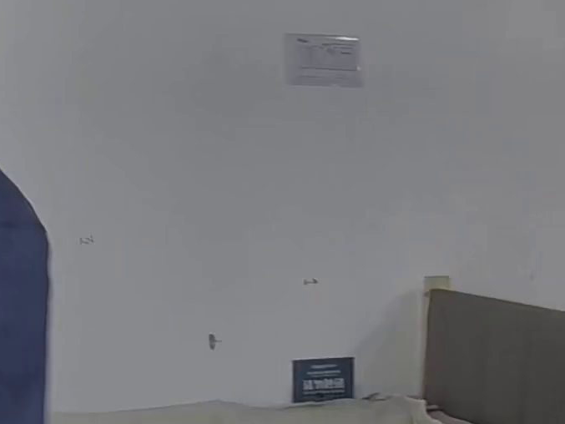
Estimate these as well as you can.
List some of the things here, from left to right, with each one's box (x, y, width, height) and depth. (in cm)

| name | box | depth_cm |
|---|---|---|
| white paper sign | [285, 34, 77, 53] | 123.2 |
| dark blue sign | [292, 357, 62, 46] | 128.0 |

